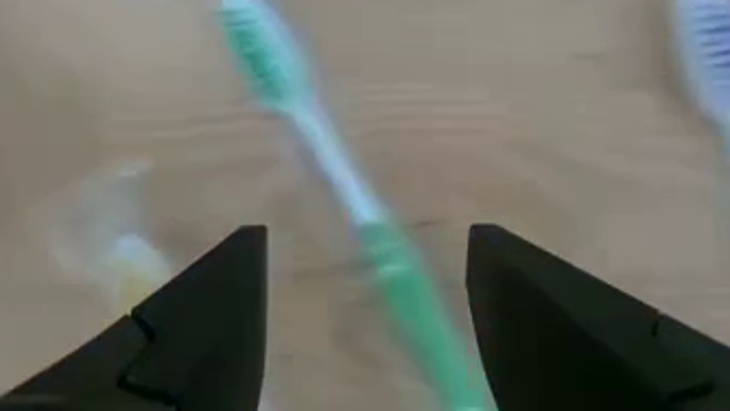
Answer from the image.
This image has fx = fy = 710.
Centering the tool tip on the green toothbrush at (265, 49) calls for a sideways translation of 1.9 cm to the left.
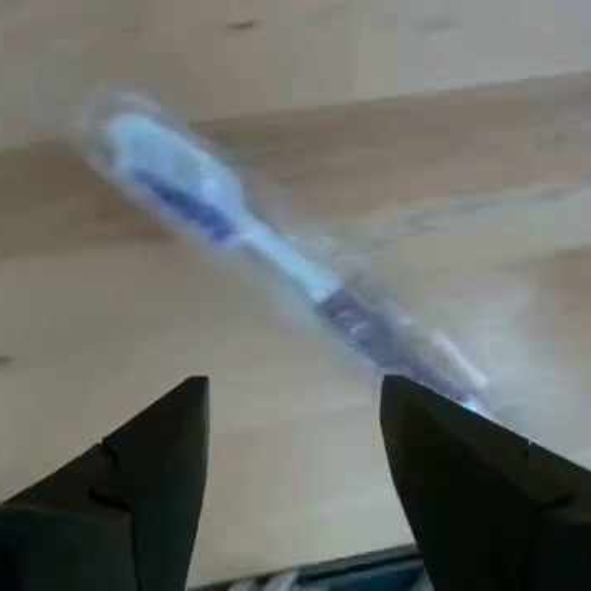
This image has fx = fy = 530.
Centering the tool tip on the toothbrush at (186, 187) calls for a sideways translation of 2.3 cm to the left.
